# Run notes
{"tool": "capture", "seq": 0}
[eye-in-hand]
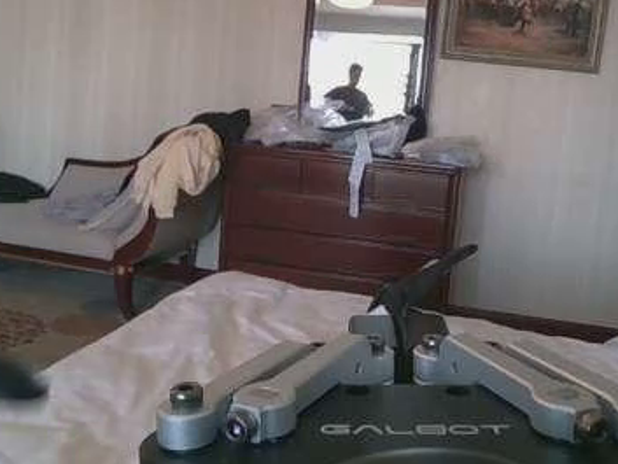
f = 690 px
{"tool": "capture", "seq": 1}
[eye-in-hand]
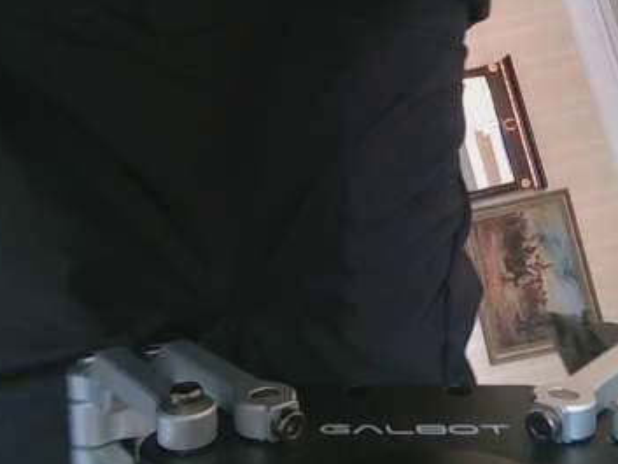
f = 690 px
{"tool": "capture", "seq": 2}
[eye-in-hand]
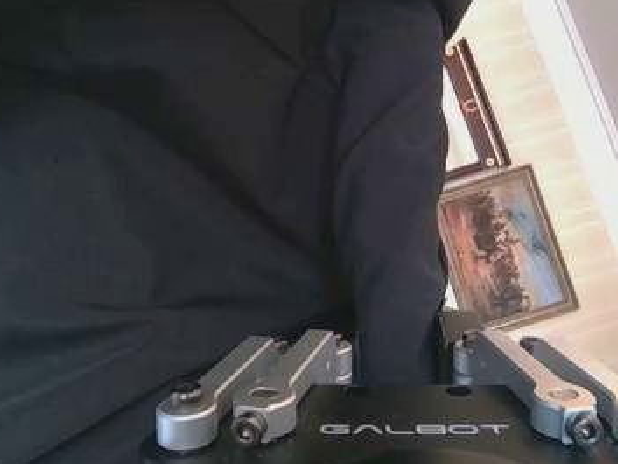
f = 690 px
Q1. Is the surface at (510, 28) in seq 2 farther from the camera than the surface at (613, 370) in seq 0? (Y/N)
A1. Y

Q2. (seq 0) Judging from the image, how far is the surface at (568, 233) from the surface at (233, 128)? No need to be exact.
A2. 1.8 meters

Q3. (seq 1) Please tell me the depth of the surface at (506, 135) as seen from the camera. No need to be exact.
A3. 3.6 meters

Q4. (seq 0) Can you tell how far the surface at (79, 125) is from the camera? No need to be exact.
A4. 4.2 meters

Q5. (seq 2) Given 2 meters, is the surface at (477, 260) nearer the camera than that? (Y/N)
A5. N

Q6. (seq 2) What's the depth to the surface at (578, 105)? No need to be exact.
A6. 3.7 meters

